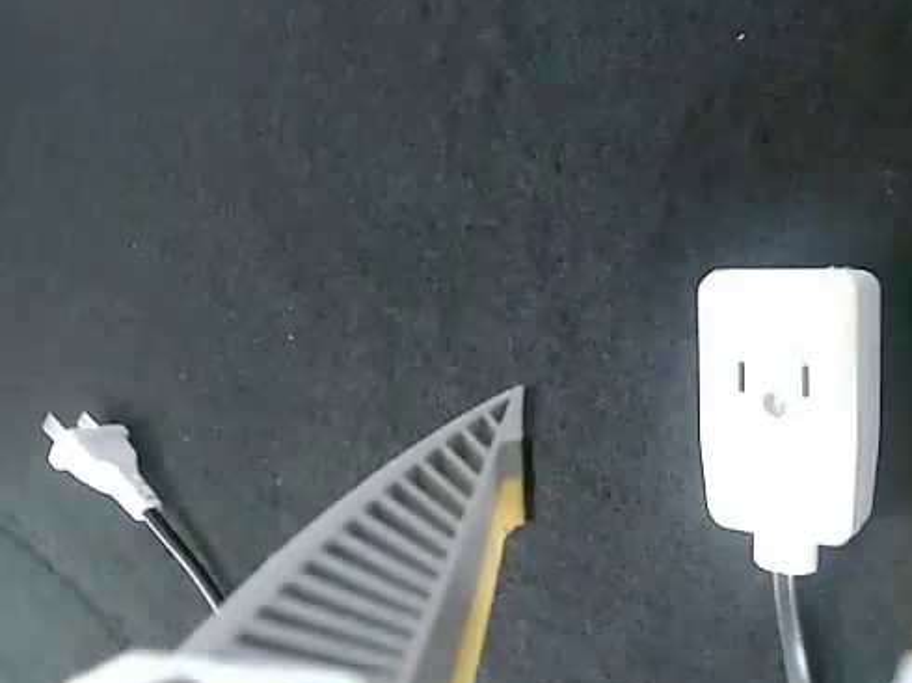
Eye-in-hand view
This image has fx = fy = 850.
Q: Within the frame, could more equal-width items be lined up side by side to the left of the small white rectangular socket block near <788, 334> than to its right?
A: yes
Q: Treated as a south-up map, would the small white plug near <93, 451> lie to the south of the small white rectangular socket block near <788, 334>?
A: no
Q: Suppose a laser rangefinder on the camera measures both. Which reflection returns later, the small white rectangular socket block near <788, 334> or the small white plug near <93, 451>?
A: the small white plug
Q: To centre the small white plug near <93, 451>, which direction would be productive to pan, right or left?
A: left
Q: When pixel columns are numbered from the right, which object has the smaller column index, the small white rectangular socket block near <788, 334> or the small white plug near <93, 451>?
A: the small white rectangular socket block
